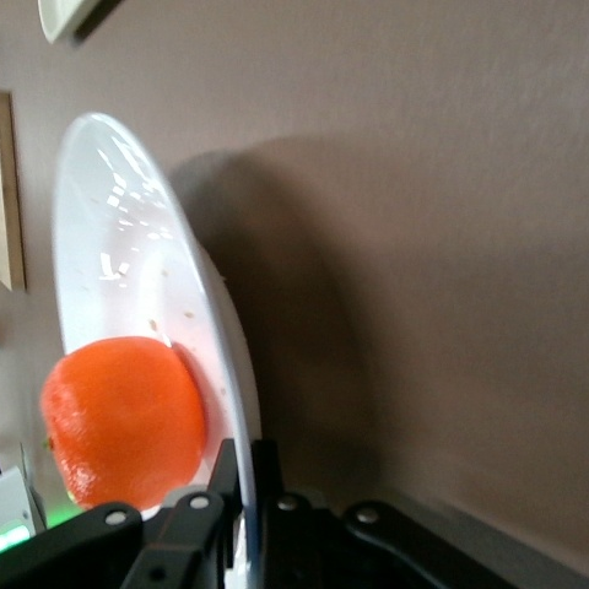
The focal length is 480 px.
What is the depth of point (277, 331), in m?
0.17
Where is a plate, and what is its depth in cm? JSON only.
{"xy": [133, 273], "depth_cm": 24.8}
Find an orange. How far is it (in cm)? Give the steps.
Location: (123, 408)
Endpoints: (98, 341), (153, 505)
Apparent span = sqrt((153 - 98)^2 + (505 - 341)^2) = 173 px
Physical span ≈ 7.2 cm
Depth = focal length * physical span / apparent span = 480 * 7.2 / 173 = 20.0 cm
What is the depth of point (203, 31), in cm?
19.7
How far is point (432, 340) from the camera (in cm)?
12.3
